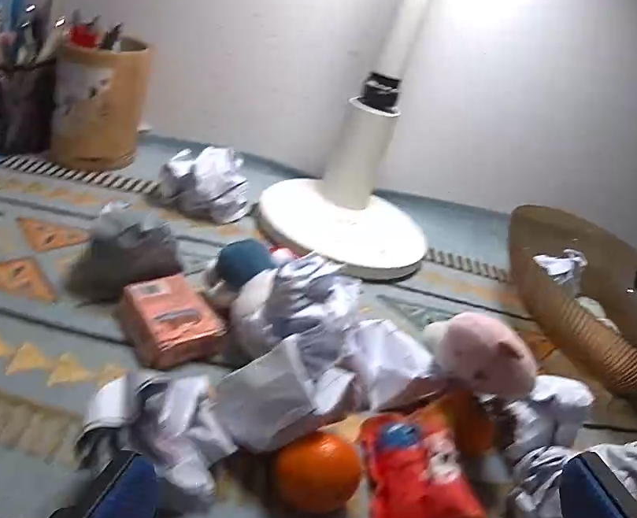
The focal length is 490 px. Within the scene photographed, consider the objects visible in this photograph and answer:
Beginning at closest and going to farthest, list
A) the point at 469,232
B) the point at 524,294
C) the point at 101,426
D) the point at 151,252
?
1. the point at 101,426
2. the point at 151,252
3. the point at 524,294
4. the point at 469,232

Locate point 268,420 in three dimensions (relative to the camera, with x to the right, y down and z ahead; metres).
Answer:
(-0.022, 0.069, 0.199)

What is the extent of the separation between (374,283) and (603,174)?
346 millimetres

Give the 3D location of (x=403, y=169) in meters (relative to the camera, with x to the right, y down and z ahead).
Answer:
(0.092, -0.099, 0.522)

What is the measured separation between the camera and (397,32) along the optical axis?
1.267 feet

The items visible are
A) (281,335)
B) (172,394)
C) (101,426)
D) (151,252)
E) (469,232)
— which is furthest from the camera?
(469,232)

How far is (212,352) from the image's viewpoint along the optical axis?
27.2cm

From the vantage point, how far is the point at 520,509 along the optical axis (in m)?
0.20

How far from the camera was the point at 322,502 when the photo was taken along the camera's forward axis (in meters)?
0.19

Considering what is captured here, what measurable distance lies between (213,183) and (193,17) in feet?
0.66

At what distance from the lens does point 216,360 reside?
0.893 feet

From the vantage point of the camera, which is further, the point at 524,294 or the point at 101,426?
the point at 524,294

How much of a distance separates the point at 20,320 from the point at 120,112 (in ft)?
0.77

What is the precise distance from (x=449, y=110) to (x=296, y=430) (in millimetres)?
401

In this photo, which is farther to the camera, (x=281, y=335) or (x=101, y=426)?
(x=281, y=335)

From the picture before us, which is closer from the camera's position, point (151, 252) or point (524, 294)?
point (151, 252)

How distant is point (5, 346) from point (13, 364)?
0.02 m

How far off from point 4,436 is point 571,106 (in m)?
0.58

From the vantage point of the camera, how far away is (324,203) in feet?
1.50

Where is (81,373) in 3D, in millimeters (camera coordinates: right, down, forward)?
(-129, 58, 235)

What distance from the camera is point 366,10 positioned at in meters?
0.44

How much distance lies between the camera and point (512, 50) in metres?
0.45

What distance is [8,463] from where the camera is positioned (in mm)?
175
